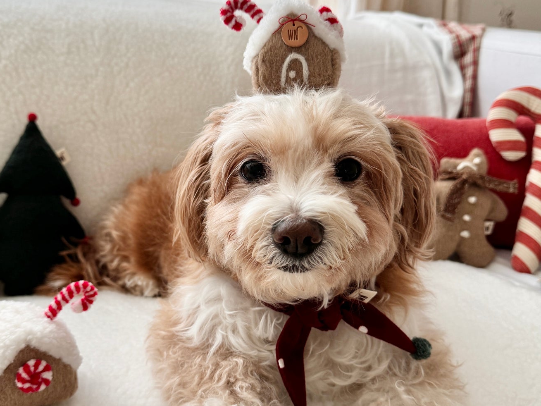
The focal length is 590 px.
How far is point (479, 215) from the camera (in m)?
0.628
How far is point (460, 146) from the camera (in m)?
0.651
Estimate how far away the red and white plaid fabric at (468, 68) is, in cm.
77.9
